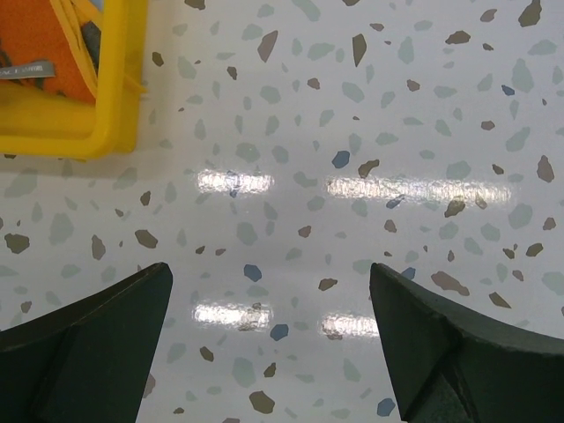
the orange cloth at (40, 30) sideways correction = left: 186 millimeters
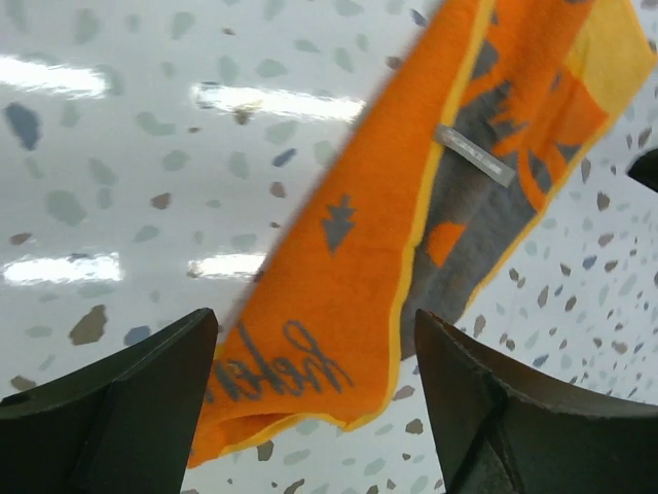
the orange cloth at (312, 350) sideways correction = left: 7 millimeters
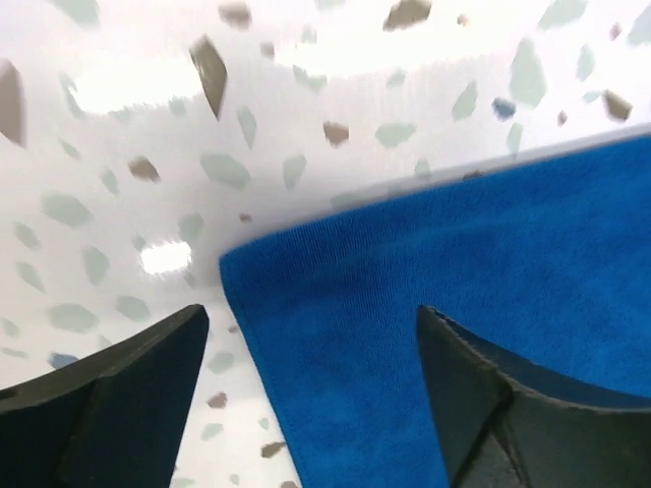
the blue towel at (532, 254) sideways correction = right: 105 millimeters
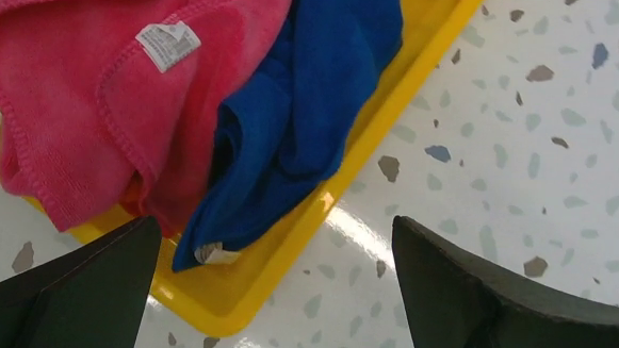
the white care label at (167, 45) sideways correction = left: 50 millimeters
